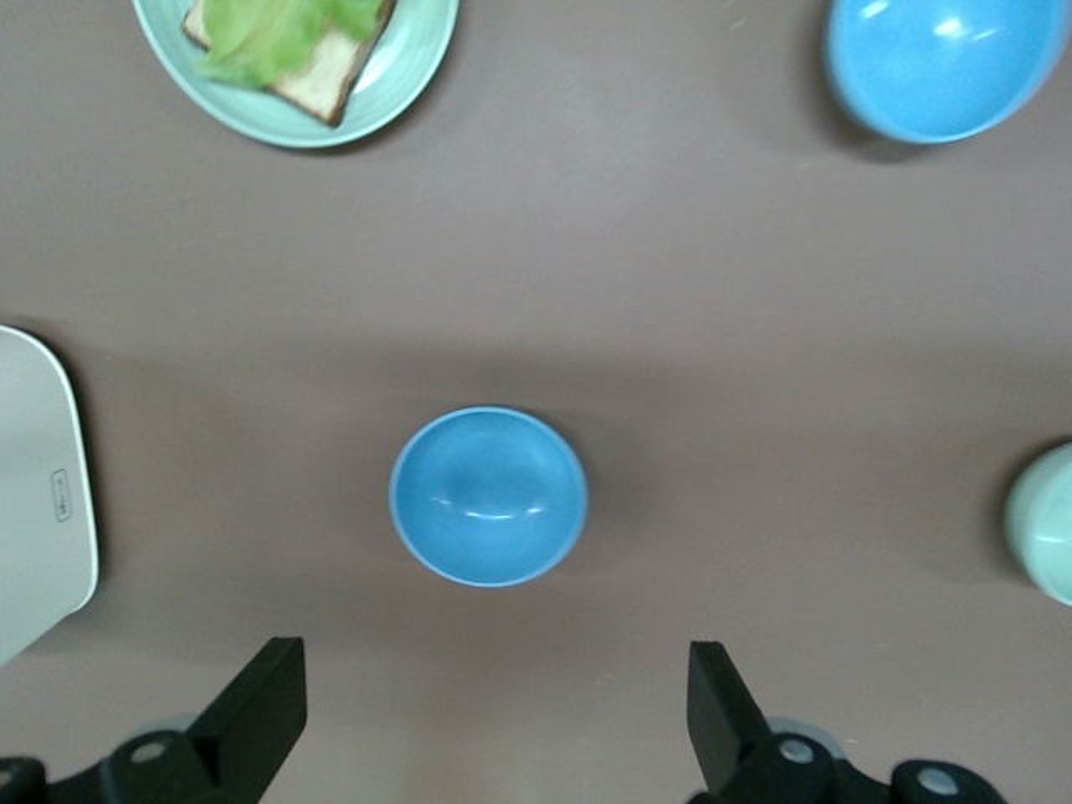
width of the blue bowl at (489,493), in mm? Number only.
140
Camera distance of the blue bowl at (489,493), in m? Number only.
0.494
